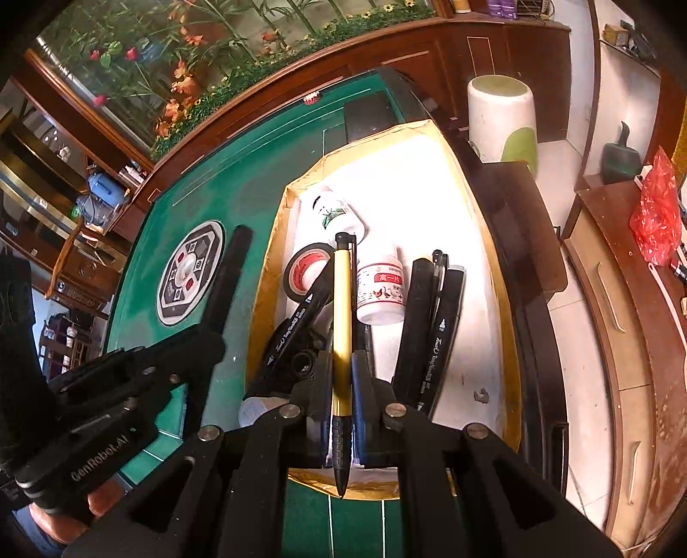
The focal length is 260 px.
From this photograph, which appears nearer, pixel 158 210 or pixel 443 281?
pixel 443 281

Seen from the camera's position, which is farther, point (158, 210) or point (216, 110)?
point (216, 110)

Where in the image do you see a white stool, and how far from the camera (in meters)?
(502, 111), 0.650 meters

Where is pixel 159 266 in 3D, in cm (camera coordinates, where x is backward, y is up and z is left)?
(-45.6, 4.7, 38.4)

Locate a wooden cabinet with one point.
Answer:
(622,300)

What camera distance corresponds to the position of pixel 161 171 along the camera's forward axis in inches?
47.67

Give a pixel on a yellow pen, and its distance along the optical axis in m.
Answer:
[342, 309], 0.128 m

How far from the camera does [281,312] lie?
0.813 ft

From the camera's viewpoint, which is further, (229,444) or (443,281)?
(443,281)

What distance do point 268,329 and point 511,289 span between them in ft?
0.681

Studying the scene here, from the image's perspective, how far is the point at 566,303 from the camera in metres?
0.701

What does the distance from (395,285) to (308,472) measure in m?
0.150

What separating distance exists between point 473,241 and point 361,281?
0.089m

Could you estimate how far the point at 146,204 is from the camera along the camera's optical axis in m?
1.293

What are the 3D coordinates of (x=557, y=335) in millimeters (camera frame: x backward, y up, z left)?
(-679, -161, -749)

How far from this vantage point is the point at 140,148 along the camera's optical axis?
1083 mm

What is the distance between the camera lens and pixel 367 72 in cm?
43.5

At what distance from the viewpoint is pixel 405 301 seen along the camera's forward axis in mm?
179

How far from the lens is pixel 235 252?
0.503 feet

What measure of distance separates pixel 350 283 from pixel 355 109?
375 mm

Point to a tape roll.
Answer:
(305, 270)
